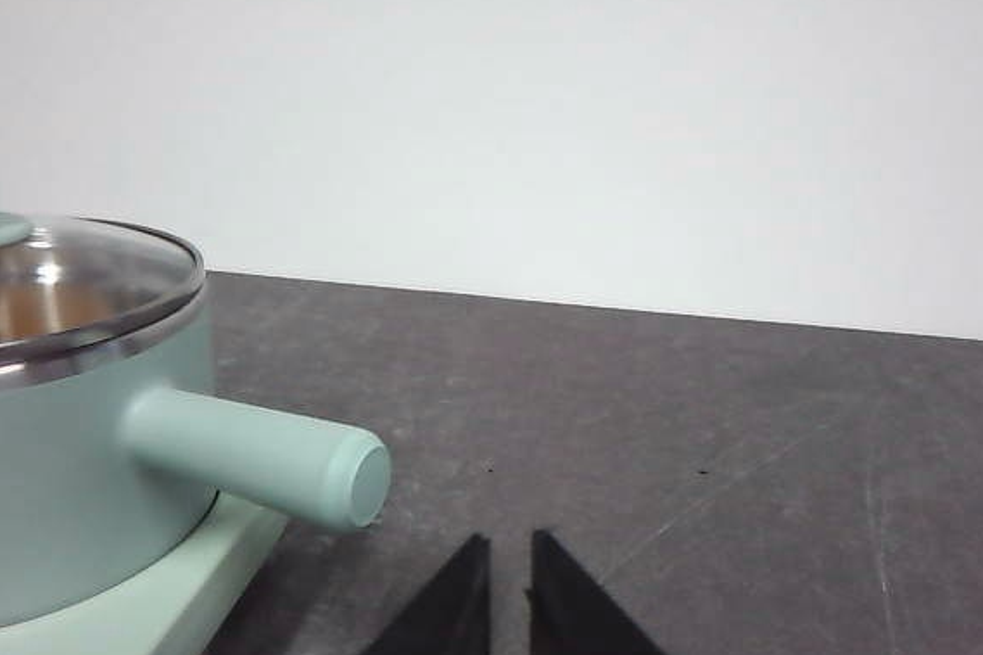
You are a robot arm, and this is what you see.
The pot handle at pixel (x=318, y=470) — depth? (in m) 0.226 m
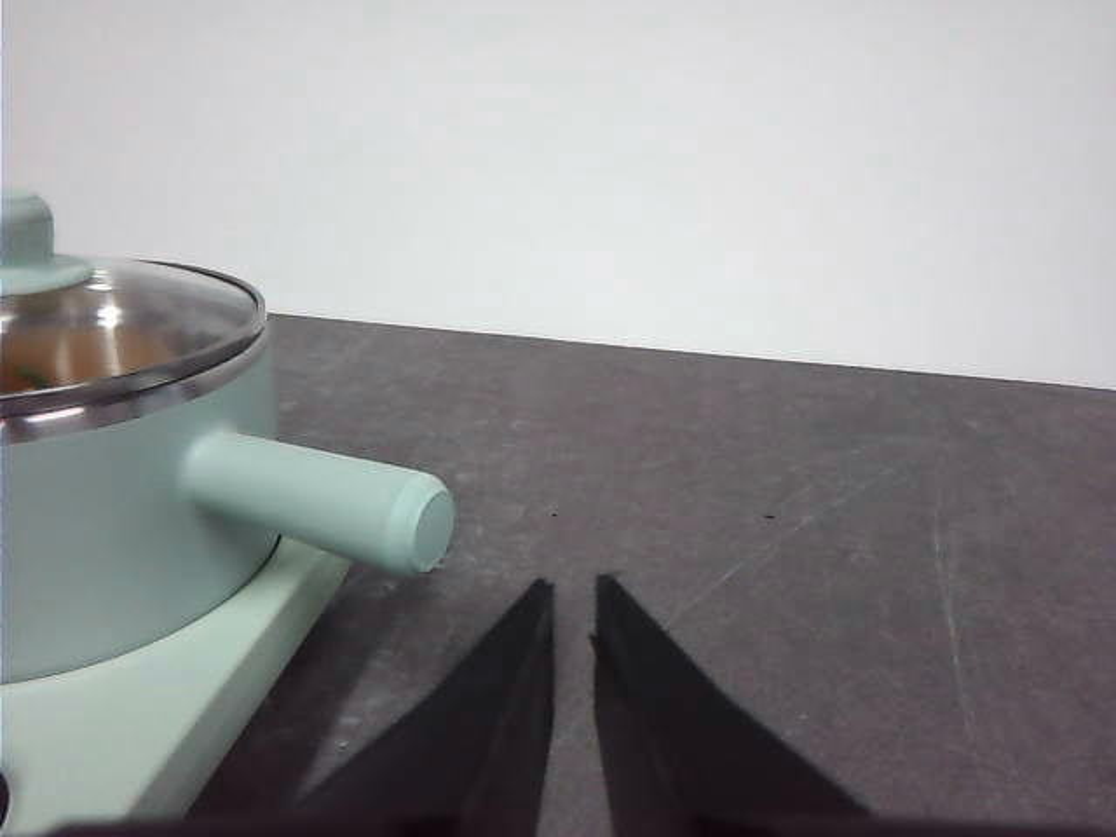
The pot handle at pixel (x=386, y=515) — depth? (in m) 0.225 m
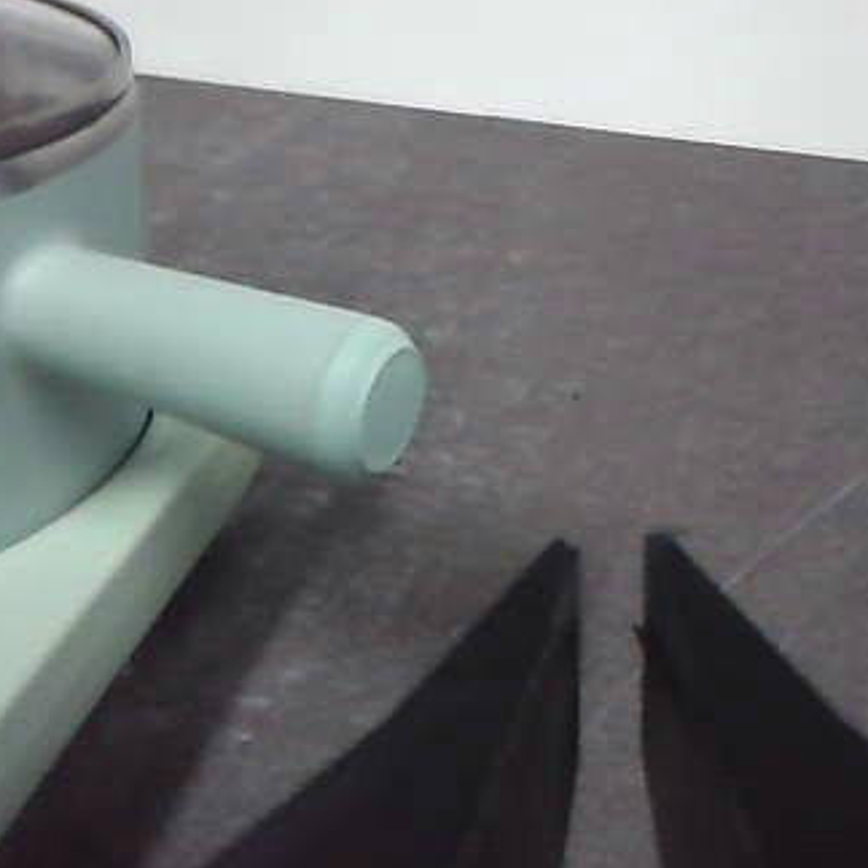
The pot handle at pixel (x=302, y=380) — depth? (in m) 0.222 m
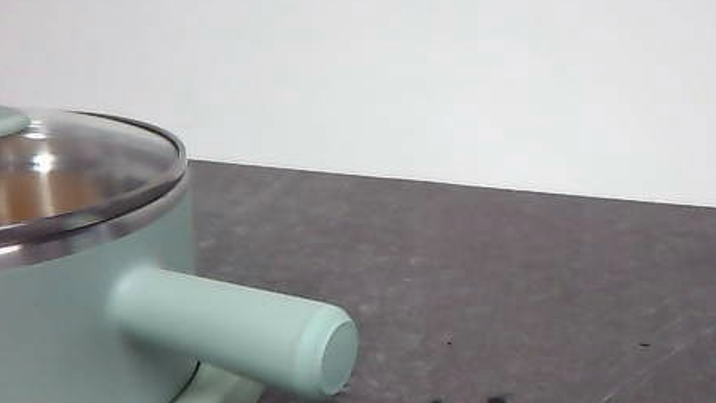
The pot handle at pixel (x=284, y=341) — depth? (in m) 0.227 m
